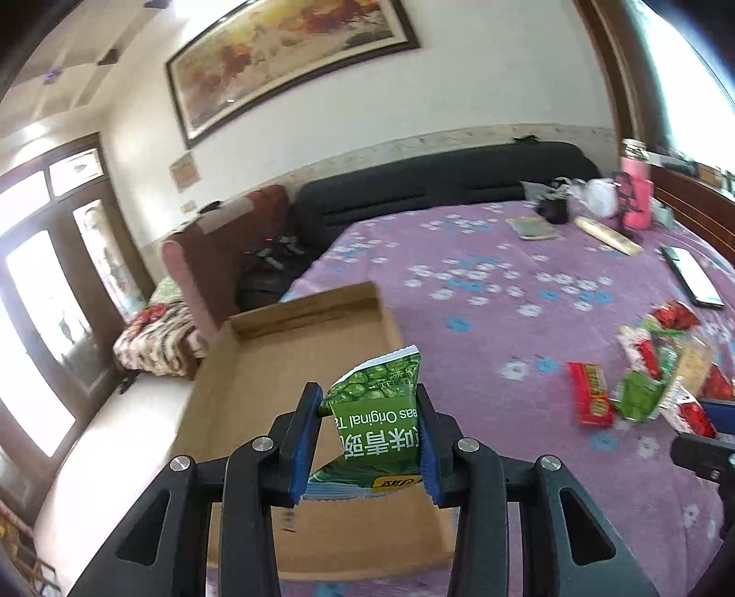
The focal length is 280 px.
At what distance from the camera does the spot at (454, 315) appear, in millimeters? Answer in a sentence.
The spot at (454, 315) sits 312 mm from the camera.
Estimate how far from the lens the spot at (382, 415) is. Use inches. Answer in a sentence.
The distance from the camera to the spot at (382, 415) is 3.6 in.
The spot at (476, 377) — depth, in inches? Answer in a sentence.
The spot at (476, 377) is at a depth of 9.1 in.
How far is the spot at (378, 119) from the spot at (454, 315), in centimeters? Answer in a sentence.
The vector from the spot at (378, 119) to the spot at (454, 315) has a length of 163.7 cm.
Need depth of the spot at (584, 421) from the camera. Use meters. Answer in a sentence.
Seen from the camera, the spot at (584, 421) lies at a depth of 0.150 m.
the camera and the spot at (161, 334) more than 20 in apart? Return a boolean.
True
